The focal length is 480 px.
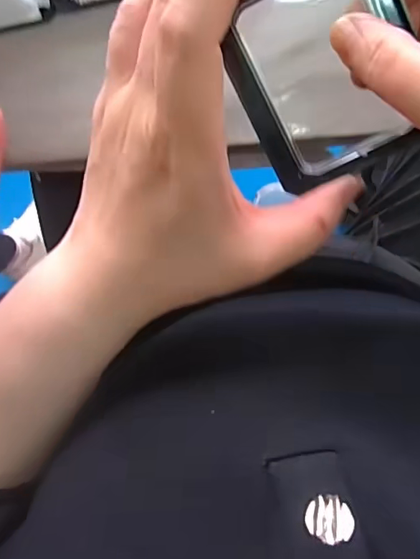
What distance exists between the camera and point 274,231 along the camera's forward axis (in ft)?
0.57

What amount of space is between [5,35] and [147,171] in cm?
18.5

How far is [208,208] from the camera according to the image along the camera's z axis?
0.17 metres

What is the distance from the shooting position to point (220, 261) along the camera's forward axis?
175mm

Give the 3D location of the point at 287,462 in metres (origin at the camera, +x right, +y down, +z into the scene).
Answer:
(0.027, 0.060, 0.166)

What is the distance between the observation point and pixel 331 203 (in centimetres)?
17.6

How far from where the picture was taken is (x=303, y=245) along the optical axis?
0.18 meters

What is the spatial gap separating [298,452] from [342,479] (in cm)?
1.6

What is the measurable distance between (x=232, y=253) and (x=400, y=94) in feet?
0.26

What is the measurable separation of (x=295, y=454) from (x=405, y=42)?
0.14 m

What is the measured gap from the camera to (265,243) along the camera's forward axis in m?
0.17

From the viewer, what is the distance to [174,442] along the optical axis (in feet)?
0.66

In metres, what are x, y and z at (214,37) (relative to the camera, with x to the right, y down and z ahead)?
(0.002, -0.069, 0.129)

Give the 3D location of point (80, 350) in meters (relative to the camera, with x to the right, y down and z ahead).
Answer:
(-0.052, 0.027, 0.206)

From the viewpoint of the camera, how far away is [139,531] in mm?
180

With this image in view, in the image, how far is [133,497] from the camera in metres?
0.19

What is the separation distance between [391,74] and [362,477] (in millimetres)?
130
